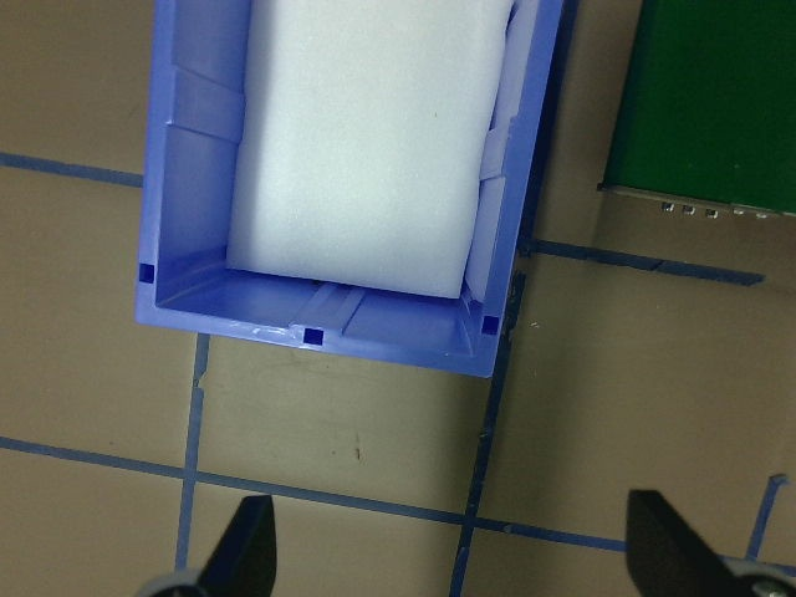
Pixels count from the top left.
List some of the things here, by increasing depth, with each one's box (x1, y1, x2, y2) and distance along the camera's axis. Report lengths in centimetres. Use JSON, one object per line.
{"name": "blue plastic bin", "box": [137, 0, 563, 377], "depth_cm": 33.0}
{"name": "green box", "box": [603, 0, 796, 214], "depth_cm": 34.9}
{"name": "white foam sheet", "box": [228, 0, 512, 297], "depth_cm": 39.8}

